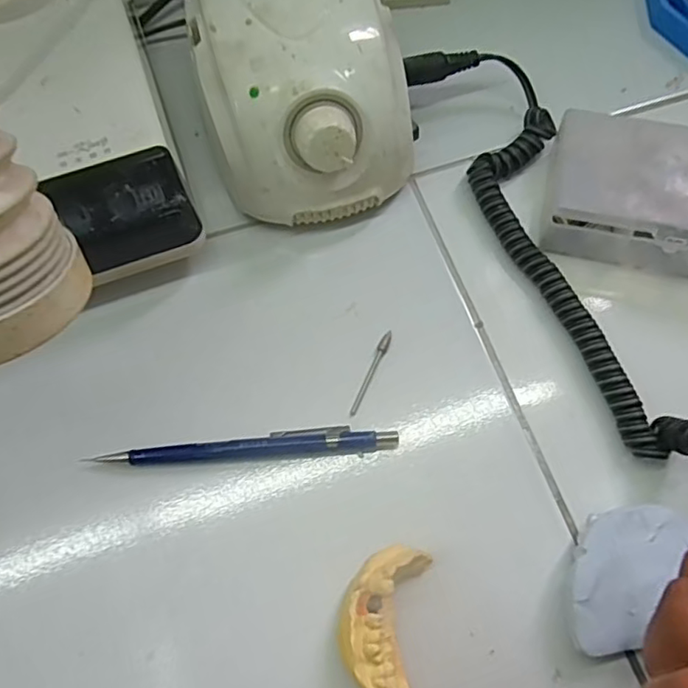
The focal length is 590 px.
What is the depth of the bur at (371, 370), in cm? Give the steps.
Edge pixels: (390, 331), (350, 417)
True size across the line of sight ≈ 4.6 cm
Size in pixels = sqrt((390 - 350)^2 + (417 - 331)^2) = 95 px
Depth = focal length * true size / size in pixels = 590 * 4.6 / 95 = 28.6 cm
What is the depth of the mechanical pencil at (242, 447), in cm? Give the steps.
Edge pixels: (87, 459), (399, 441)
True size across the line of sight ≈ 14.3 cm
Size in pixels = sqrt((399 - 87)^2 + (459 - 441)^2) = 313 px
Depth = focal length * true size / size in pixels = 590 * 14.3 / 313 = 27.0 cm
